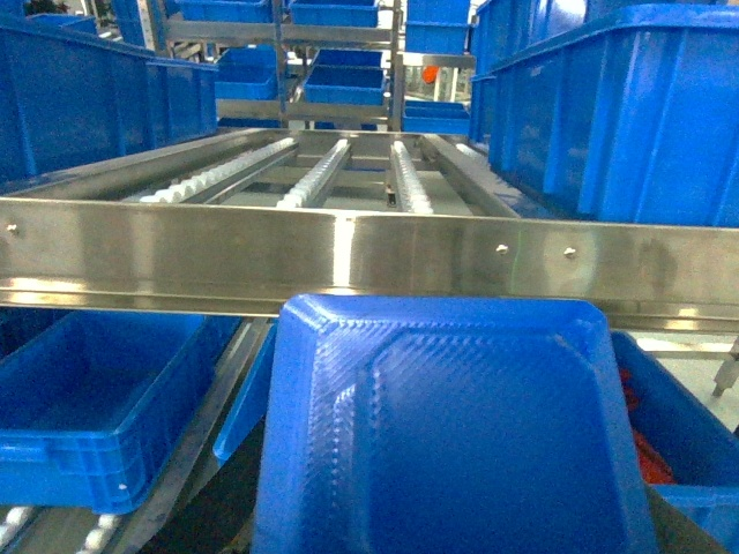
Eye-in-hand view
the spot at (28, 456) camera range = 67.2 cm.
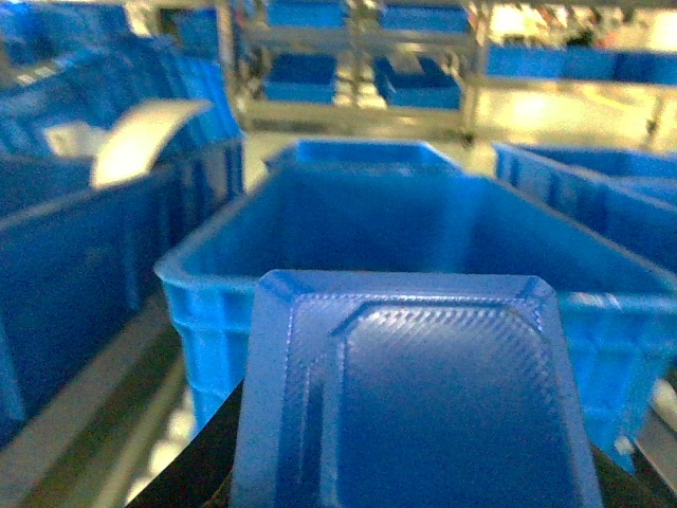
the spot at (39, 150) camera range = 63.2 cm.
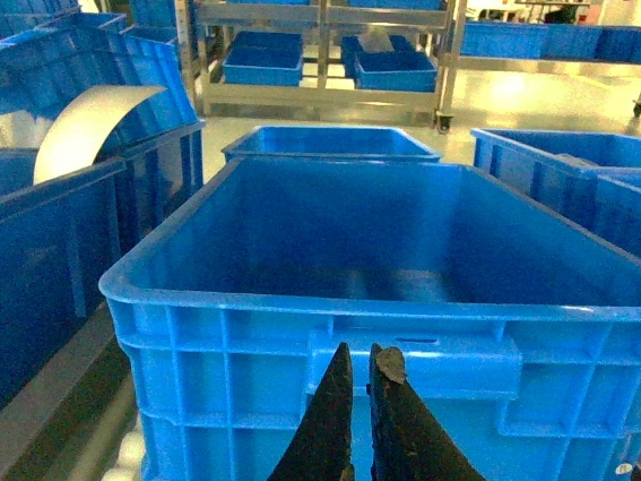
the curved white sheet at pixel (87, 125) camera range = 54.2 cm.
